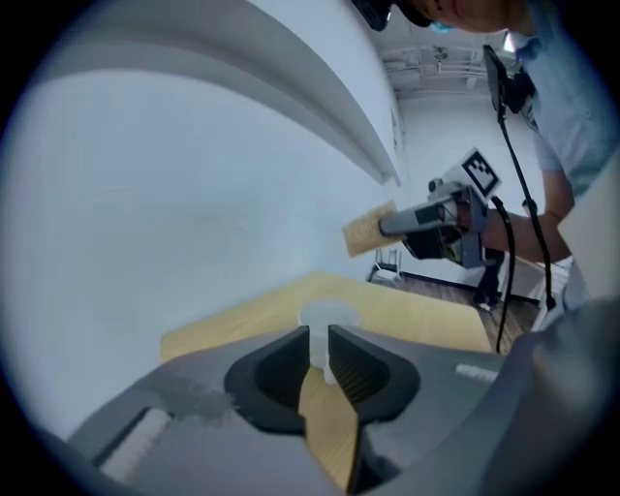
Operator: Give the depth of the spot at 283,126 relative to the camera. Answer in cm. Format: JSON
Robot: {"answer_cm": 40.0}
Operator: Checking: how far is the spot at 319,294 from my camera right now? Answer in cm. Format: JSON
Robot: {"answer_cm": 46.2}
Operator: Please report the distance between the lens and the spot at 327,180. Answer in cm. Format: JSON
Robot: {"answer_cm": 64.4}
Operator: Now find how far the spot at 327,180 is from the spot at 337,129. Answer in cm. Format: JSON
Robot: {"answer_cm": 32.4}
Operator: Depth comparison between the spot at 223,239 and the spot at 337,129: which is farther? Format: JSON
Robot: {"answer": "spot at 337,129"}
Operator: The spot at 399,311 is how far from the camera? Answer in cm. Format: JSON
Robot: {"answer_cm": 35.1}
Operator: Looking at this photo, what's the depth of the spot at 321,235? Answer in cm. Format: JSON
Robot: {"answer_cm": 66.2}
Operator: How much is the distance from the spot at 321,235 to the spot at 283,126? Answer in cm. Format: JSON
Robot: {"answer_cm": 45.8}
